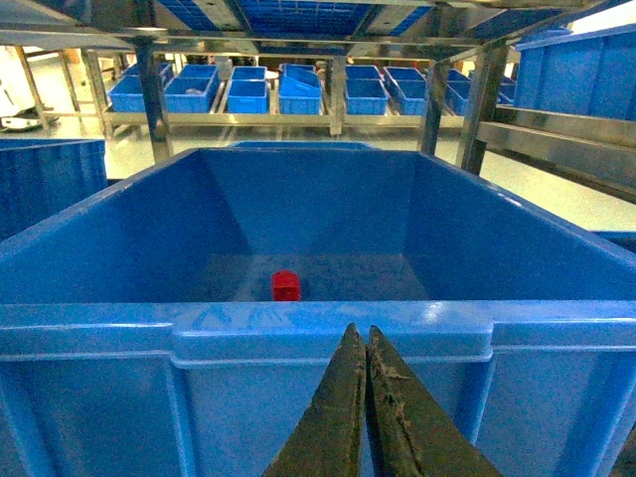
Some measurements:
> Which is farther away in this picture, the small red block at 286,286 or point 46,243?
the small red block at 286,286
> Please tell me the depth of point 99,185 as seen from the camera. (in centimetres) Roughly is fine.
around 95 cm
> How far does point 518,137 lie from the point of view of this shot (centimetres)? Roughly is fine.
around 80 cm
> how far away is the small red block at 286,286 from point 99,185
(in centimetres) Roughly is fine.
around 72 cm
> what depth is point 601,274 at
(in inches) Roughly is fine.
around 9 in
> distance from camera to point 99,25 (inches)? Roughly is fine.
around 26 in
